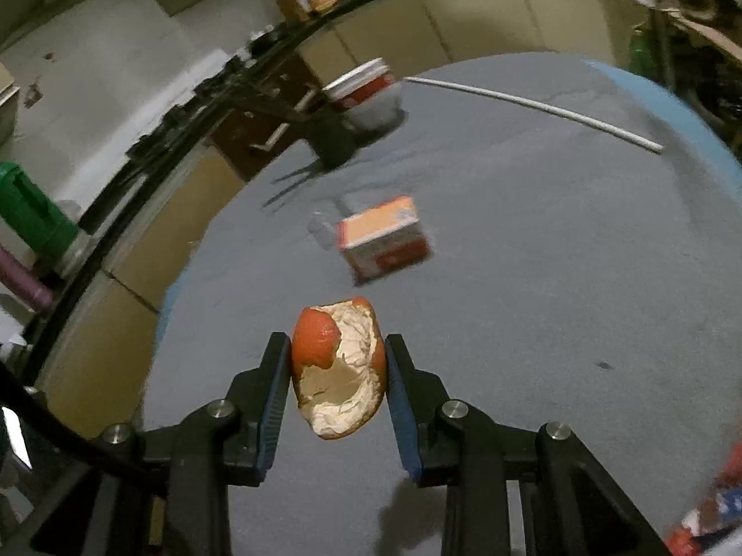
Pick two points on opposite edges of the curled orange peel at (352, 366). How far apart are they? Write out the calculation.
Real size ≈ 3.1 cm
Edge pixels: (293, 378), (386, 360)
Apparent size = √((386 − 293)² + (378 − 360)²) = 95 px
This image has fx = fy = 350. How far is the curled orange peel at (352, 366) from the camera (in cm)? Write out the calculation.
Depth = focal length × real size ÷ apparent size = 350 × 3.1 ÷ 95 = 11.4 cm
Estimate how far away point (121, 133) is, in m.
1.138
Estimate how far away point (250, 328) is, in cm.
41.8
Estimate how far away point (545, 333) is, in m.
0.221
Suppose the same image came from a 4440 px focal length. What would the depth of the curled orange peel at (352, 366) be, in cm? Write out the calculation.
Depth = focal length × real size ÷ apparent size = 4440 × 3.1 ÷ 95 = 144.9 cm
